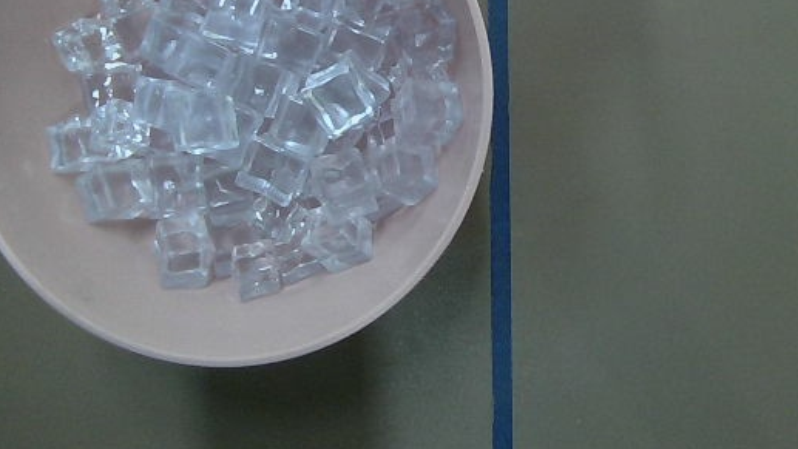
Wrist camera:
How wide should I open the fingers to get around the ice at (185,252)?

Approximately 2.5 cm

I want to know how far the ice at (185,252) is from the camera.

Approximately 31.3 cm

